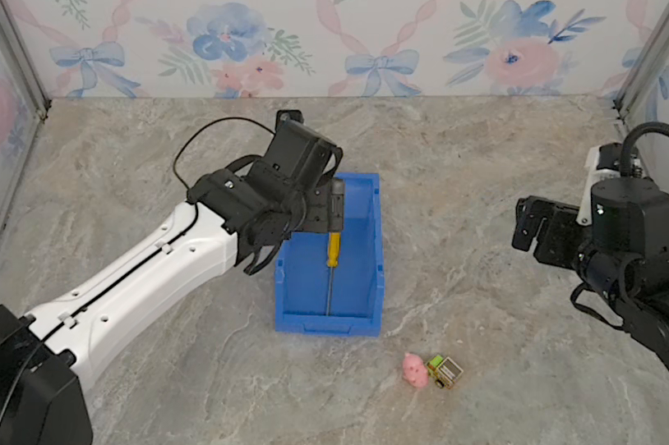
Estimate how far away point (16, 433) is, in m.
0.44
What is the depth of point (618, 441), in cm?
83.0
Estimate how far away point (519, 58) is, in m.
1.19
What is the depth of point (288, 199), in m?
0.63
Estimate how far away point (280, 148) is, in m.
0.62
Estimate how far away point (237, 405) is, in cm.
86.2
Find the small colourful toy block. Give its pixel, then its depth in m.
(444, 372), 0.852 m
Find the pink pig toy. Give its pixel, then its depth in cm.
(413, 369), 86.1 cm
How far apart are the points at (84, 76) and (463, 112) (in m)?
0.76
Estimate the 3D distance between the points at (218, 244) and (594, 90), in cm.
100.5
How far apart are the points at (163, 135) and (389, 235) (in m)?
0.47
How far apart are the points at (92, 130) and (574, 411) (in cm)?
94.4
